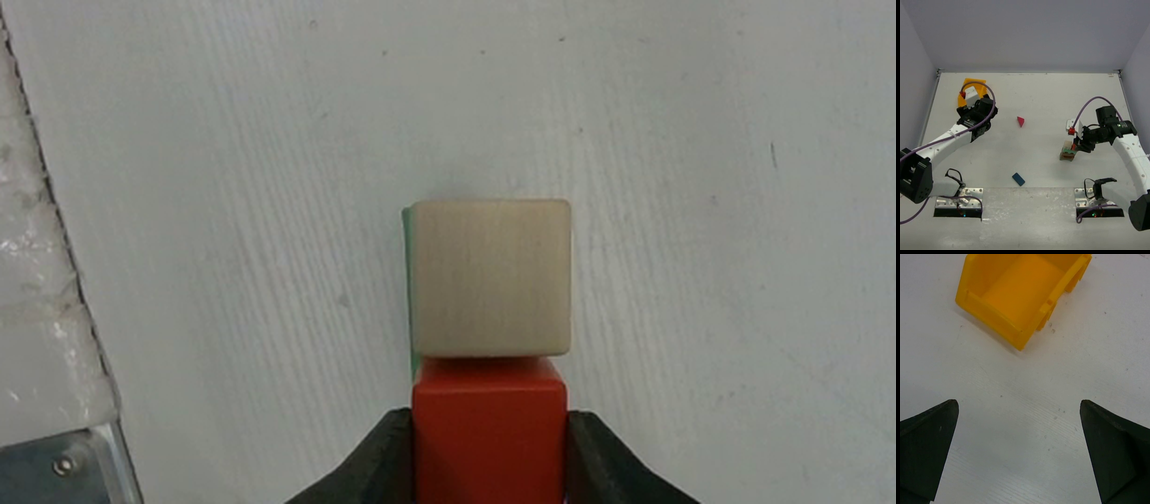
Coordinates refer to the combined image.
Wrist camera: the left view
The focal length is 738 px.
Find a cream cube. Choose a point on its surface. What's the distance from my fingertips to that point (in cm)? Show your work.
Where the fingertips would meet: pixel (495, 409), depth ≈ 14.9 cm
Cream cube: pixel (488, 278), depth ≈ 13.9 cm
Forward = object depth − fingertip depth = 13.9 − 14.9 = -1.0 cm
Right of the fingertips ≈ -0.1 cm
Down from the fingertips ≈ -2.6 cm
Total distance = √(forward² + right² + down²) = √((-1.0)² + (-0.1)² + (-2.6)²) = 2.8 cm
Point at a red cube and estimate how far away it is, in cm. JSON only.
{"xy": [488, 443], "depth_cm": 13.2}
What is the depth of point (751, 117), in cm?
28.2
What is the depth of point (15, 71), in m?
0.261
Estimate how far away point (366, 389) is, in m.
0.288
